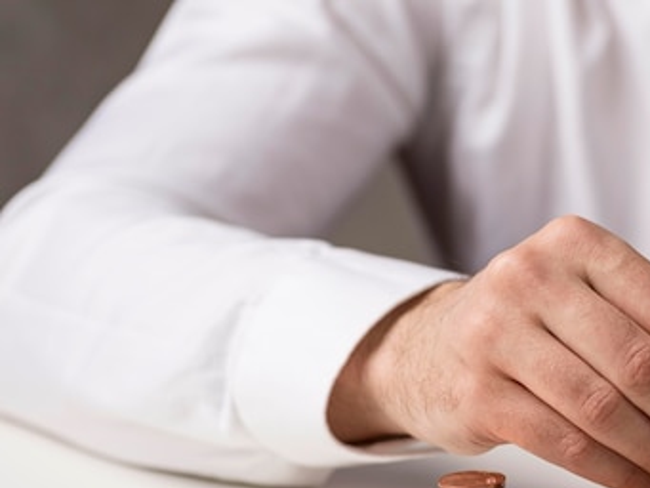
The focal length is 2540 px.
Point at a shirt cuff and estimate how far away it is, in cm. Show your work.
Position in the image: (317, 349)
Opposite edges: (277, 452), (355, 252)
Size in the image = √((355 - 277)² + (452 - 252)²) = 215 px
Physical size ≈ 7.6 cm
Depth = focal length × physical size / size in the image = 2540 × 7.6 / 215 = 89.8 cm
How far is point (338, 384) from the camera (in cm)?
89.3
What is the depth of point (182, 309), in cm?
95.6
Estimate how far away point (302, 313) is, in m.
0.911
